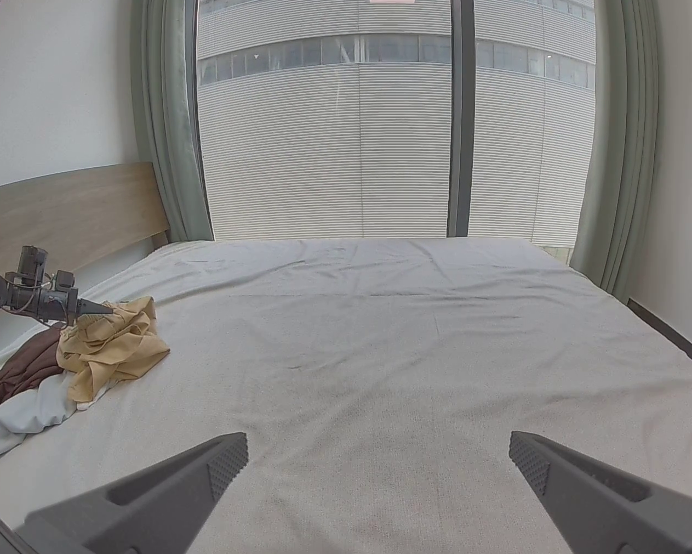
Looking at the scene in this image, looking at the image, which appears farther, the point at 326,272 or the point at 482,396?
the point at 326,272

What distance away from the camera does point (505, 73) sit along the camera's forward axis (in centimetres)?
107.9

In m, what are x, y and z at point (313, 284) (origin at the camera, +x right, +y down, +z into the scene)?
(-0.099, 0.022, 0.865)

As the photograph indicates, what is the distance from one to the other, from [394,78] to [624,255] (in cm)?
154.9

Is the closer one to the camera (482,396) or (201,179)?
(482,396)

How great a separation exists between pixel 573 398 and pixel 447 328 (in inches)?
11.62

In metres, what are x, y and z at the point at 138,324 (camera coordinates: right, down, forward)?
(-0.463, 0.098, 0.556)

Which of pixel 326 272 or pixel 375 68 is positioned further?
pixel 375 68

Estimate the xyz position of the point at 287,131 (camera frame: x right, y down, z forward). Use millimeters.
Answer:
(-317, -764, 1418)

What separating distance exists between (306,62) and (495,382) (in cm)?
161.4

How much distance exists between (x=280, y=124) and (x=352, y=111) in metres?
0.382

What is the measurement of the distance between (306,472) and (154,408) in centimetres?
30.8

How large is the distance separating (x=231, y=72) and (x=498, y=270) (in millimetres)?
1650

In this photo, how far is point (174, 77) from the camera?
1159mm

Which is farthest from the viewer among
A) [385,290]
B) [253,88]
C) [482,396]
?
[253,88]

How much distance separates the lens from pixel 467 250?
1115 mm

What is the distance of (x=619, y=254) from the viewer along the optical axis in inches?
43.51

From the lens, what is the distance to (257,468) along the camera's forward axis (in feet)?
1.053

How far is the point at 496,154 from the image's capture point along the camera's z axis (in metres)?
1.224

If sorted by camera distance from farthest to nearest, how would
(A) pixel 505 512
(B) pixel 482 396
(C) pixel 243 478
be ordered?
(B) pixel 482 396 → (C) pixel 243 478 → (A) pixel 505 512

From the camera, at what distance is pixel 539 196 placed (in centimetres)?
125.0

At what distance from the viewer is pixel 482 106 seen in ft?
3.800

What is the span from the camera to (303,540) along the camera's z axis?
23.0cm
